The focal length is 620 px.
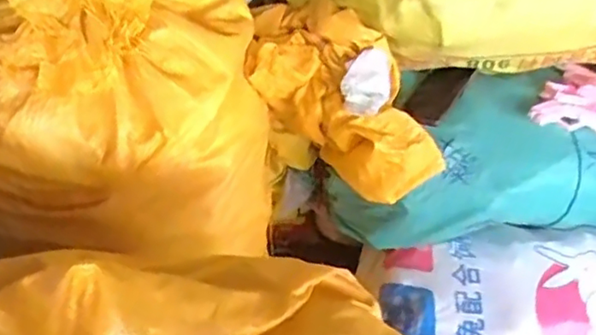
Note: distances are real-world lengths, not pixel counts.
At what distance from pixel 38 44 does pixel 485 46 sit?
24.98 inches

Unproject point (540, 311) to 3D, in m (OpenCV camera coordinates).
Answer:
(0.399, 0.237, 1.000)

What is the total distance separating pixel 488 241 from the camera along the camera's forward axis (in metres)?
1.056

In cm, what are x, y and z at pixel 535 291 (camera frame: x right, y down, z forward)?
(39.3, 20.6, 100.7)

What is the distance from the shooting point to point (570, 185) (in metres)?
0.980

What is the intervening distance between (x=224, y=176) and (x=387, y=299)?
1.188 feet

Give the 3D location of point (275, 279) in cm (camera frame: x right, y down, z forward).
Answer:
(-2.2, 11.4, 62.3)

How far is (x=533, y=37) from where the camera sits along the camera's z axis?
0.979m

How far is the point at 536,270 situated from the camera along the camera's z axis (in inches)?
40.55

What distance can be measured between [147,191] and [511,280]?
0.615 m

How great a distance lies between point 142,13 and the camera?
81.5 cm

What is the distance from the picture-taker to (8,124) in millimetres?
779

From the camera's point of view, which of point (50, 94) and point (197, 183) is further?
point (197, 183)

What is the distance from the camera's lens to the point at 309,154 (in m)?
1.090

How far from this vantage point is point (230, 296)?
57.0 centimetres

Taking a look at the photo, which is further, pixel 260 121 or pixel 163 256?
pixel 260 121

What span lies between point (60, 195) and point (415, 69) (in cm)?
59.6

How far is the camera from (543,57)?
1.017 metres

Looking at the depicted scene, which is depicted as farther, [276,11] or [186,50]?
[276,11]

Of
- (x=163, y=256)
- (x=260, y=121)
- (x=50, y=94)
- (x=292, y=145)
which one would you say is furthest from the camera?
(x=292, y=145)

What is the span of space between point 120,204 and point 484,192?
559 mm

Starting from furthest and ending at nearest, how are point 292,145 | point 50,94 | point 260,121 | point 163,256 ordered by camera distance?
point 292,145 > point 260,121 > point 163,256 > point 50,94

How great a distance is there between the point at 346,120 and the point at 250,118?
0.478ft
